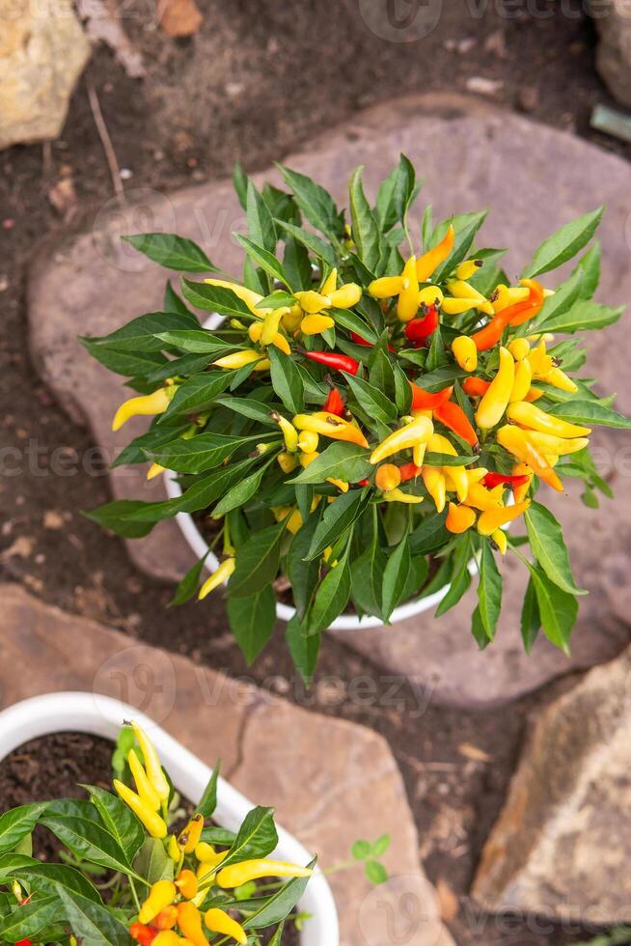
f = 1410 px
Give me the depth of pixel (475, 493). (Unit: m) Its depth is about 0.644 meters.
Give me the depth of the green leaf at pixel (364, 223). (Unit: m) Its depth is about 0.701 meters.
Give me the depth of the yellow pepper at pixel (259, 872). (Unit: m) Its depth is about 0.635 meters.
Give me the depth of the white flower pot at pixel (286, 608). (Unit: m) Its depth is about 0.821 meters.
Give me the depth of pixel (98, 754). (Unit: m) Its depth is about 0.834 meters.
